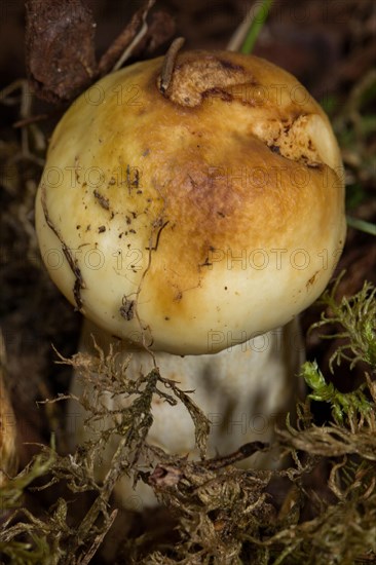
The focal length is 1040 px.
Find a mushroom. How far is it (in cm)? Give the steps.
Position in the image: (196, 229)
Edge pixels: (175, 53), (221, 451)
Size in pixels = √((221 − 175)² + (451 − 53)²) = 401 px
Real size ≈ 5.2 cm
Depth = focal length × real size / size in pixels = 1040 × 5.2 / 401 = 13.5 cm
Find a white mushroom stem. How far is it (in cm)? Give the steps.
Position in the image: (218, 391)
Edge pixels: (70, 437), (296, 375)
Size in pixels = √((296 − 70)² + (437 − 375)²) = 234 px
Real size ≈ 3.5 cm
Depth = focal length × real size / size in pixels = 1040 × 3.5 / 234 = 15.6 cm
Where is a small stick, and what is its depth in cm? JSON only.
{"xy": [170, 63], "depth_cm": 13.7}
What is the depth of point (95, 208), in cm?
13.3
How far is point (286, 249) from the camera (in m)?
0.132
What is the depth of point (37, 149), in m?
0.186
